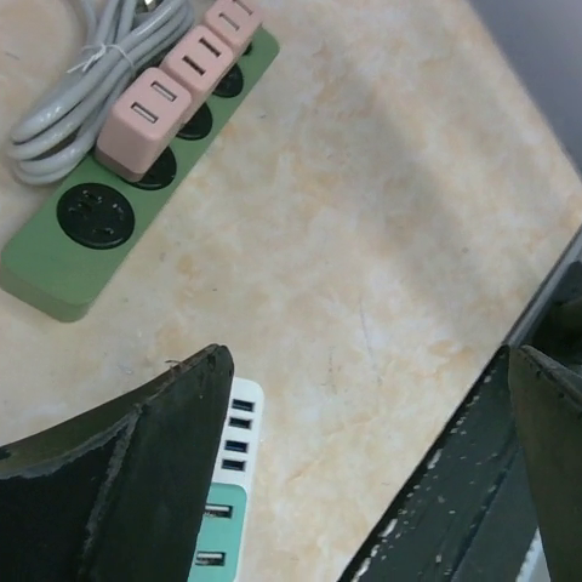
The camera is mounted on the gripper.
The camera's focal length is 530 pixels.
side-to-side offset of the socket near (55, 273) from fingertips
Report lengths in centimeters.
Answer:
15.0 centimetres left
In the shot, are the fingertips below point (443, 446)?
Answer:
No
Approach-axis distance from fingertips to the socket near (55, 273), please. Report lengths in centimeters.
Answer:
Roughly 8.5 centimetres
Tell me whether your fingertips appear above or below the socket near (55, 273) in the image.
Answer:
Below
